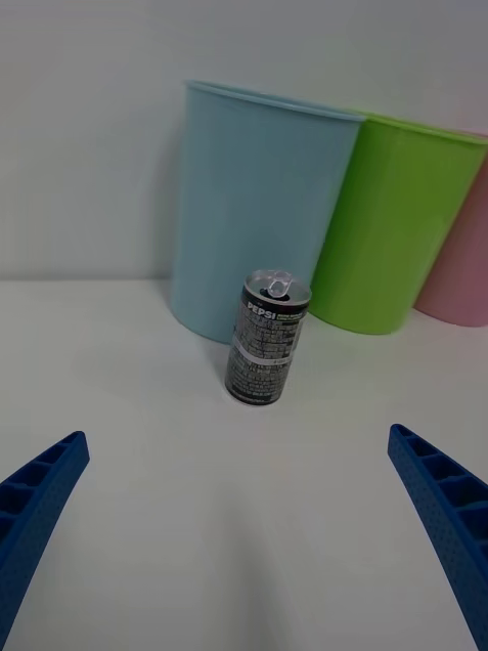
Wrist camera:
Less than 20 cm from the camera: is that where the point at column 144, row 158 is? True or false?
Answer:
False.
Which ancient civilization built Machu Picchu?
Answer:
The Inca.
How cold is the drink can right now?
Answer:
The photo can't show its temperature.
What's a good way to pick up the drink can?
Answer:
Grip its sides gently, keeping it upright.
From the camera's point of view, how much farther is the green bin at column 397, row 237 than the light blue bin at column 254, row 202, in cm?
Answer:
8.1
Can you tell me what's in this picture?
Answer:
A dark Pepsi can stands on a white surface in front of a row of pastel blue, lime green and pink bins, with two blue gripper fingers at the lower edges.
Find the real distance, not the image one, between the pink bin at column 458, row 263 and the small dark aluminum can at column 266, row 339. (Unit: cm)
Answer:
34.0
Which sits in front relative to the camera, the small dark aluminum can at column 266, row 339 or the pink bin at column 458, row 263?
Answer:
small dark aluminum can
